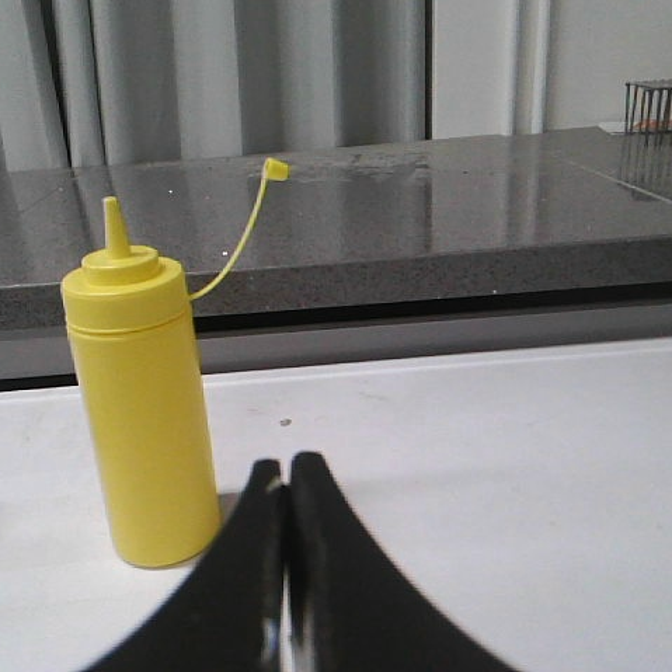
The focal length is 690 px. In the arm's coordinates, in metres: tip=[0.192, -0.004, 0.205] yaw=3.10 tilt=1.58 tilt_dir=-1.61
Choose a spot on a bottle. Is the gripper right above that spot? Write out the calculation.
Bottle: at (128, 310)
Where the gripper would land: below the picture
Gap right in the picture: about -0.084 m
Gap up in the picture: about 0.207 m
Picture right, in the arm's axes = (cos(yaw), sin(yaw)) = (cos(3.10), sin(3.10)) = (-0.999, 0.042)
Picture up, in the arm's axes = (-sin(yaw), cos(yaw)) = (-0.042, -0.999)
Move = gap right * picture right + gap up * picture up = -0.084 * (-0.999, 0.042) + 0.207 * (-0.042, -0.999) = (0.075, -0.210) m
Goal = tip + move = (0.192, -0.004) + (0.075, -0.210) = (0.267, -0.214) m
Distance to move = sqrt(0.075^2 + (-0.210)^2) = 0.223 m
Lined up (within 0.02 m)? 0.223 >= 0.02, so no
